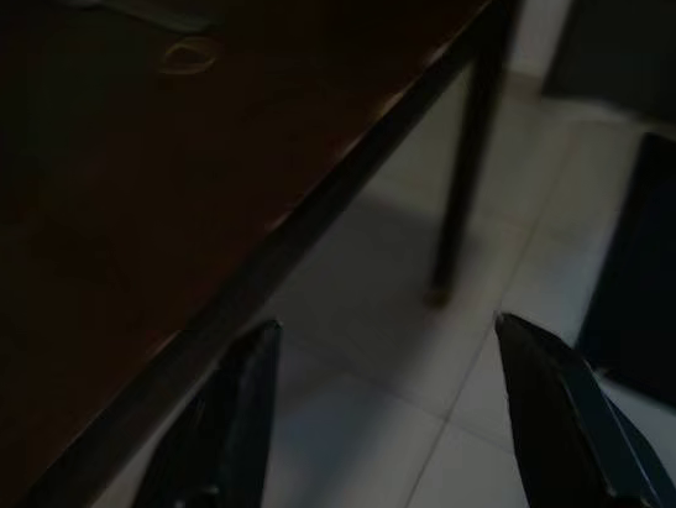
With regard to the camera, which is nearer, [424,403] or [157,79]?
[157,79]

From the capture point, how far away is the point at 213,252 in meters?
0.236

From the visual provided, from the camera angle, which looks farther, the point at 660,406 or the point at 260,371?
the point at 660,406

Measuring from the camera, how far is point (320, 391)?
894mm

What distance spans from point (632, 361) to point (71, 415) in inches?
39.16

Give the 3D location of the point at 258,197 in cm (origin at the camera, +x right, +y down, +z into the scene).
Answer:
(-4.1, -2.9, 25.9)

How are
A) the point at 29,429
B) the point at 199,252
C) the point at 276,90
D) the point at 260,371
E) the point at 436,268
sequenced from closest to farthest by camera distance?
the point at 260,371 < the point at 29,429 < the point at 199,252 < the point at 276,90 < the point at 436,268

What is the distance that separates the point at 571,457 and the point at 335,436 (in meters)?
0.819

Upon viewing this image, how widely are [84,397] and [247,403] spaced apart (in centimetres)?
13.8

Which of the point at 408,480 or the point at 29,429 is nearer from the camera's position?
the point at 29,429

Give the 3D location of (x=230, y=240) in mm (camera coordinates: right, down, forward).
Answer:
(-51, -6, 240)

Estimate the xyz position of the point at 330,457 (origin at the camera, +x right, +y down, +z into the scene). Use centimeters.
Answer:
(-1.2, 33.9, 82.1)

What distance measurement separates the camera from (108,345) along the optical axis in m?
0.203

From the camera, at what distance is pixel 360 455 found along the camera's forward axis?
32.37 inches

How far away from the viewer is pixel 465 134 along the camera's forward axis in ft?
2.355

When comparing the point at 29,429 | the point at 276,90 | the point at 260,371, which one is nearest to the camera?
the point at 260,371

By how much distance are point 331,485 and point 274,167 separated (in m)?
0.669

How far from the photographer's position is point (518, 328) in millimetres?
100

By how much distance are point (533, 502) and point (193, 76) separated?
1.051 ft

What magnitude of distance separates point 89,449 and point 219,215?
118 millimetres

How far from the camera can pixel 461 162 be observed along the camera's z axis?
0.758 meters

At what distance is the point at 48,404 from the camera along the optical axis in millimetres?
187

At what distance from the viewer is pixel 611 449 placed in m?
0.069
